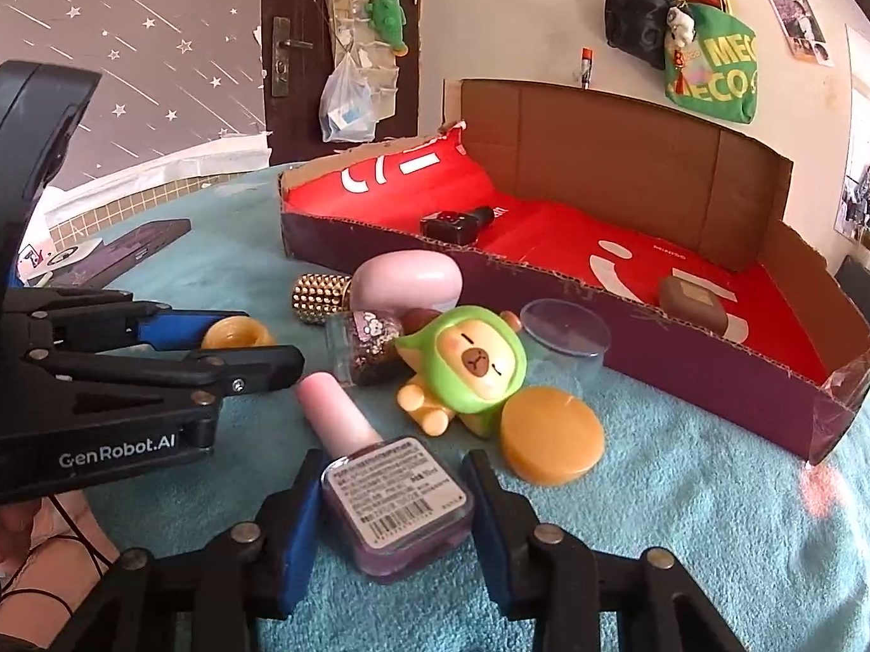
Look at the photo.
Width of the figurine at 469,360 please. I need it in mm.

~39 mm

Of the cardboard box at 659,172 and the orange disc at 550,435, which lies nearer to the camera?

The orange disc

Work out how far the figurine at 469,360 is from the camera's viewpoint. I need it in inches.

~4.9 in

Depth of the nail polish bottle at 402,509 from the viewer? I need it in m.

~0.093 m

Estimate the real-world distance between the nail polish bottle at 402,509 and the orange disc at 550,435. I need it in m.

~0.055 m

